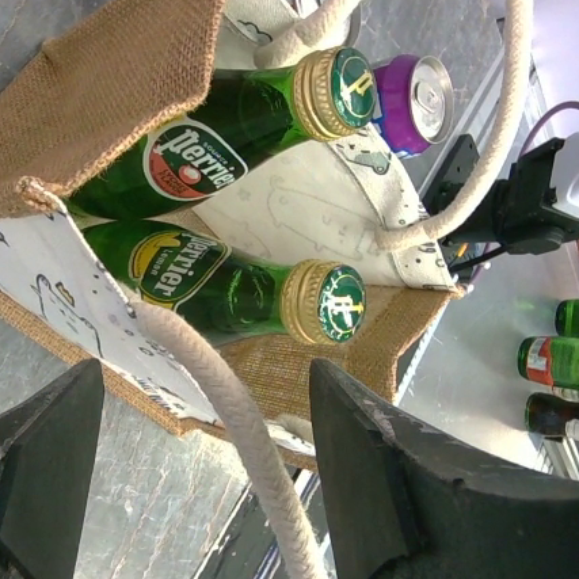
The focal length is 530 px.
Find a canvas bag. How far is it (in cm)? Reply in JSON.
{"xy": [38, 122], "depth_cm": 24.8}
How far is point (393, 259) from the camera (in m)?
0.285
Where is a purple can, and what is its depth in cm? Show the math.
Location: (412, 117)
Edges: (413, 56), (413, 155)
Apparent size = 155 - 56 = 99 px
True size: about 6.0 cm
Distance = focal length * true size / apparent size = 530 * 6.0 / 99 = 32.1 cm
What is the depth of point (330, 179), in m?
0.275
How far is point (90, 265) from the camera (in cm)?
14.8
